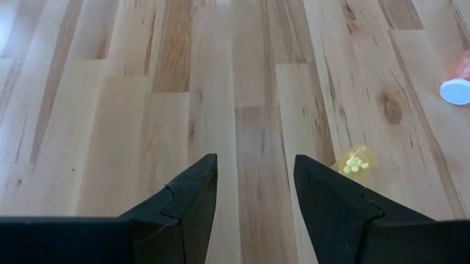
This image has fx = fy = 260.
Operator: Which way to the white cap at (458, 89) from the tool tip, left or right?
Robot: Right.
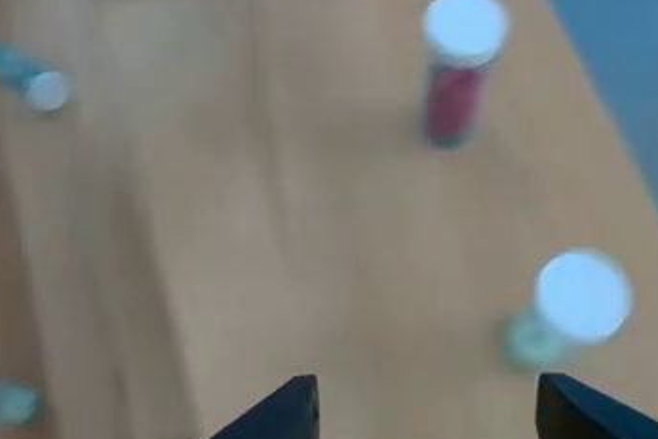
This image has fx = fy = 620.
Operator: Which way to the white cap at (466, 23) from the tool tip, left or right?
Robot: Right.
